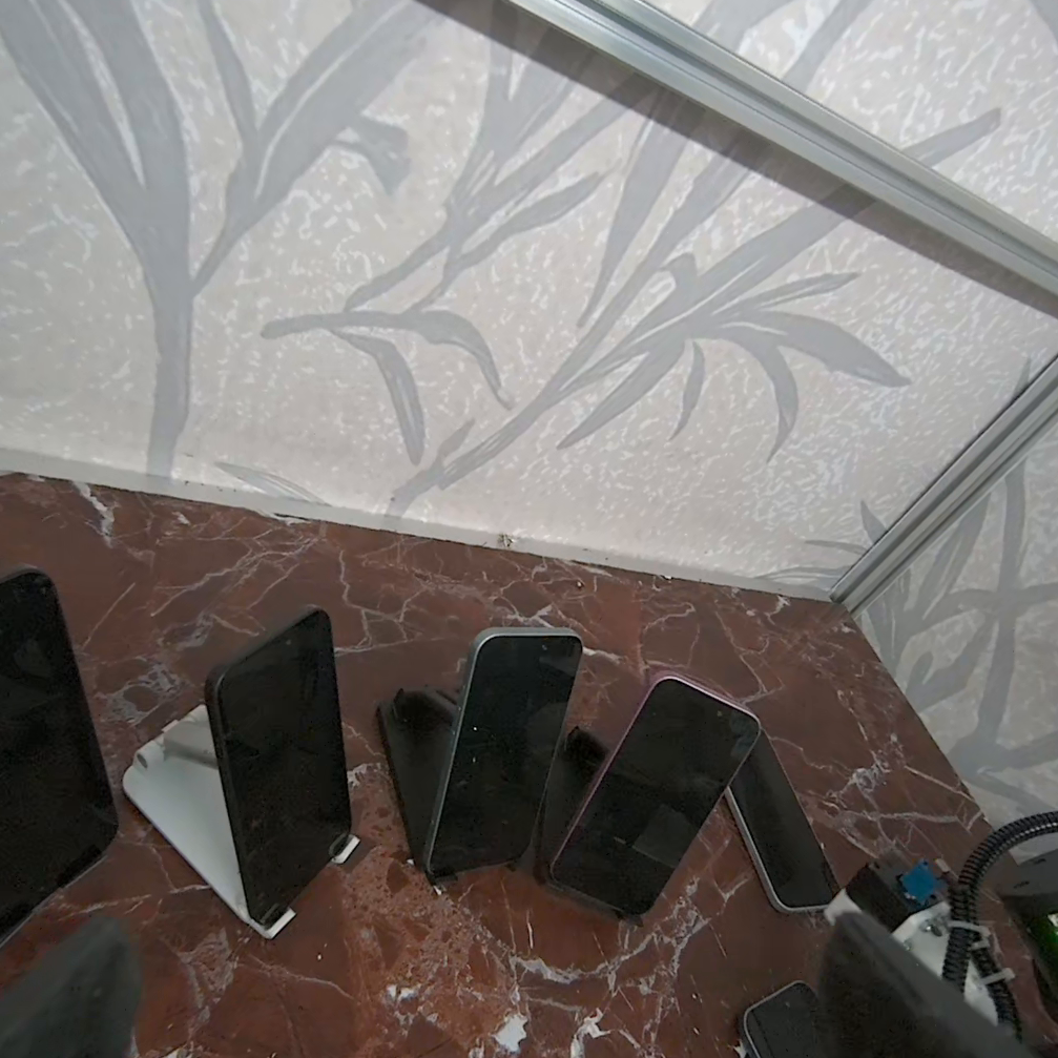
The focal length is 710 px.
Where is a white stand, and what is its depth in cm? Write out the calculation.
Pixel: (171, 781)
Endpoints: (158, 736), (237, 916)
Apparent size = √((237 − 158)² + (916 − 736)²) = 197 px
Actual size ≈ 10.0 cm
Distance = focal length × actual size / apparent size = 710 × 10.0 / 197 = 36.0 cm
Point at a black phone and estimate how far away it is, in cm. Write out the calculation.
Pixel: (521, 667)
Endpoints: (473, 868), (531, 629)
Apparent size = √((531 − 473)² + (868 − 629)²) = 246 px
Actual size ≈ 14.7 cm
Distance = focal length × actual size / apparent size = 710 × 14.7 / 246 = 42.4 cm
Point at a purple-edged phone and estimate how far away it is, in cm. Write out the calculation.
Pixel: (689, 737)
Endpoints: (594, 900), (713, 693)
Apparent size = √((713 − 594)² + (900 − 693)²) = 239 px
Actual size ≈ 14.8 cm
Distance = focal length × actual size / apparent size = 710 × 14.8 / 239 = 44.0 cm
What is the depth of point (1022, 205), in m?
0.593
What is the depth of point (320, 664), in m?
0.351
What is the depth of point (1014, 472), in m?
0.765
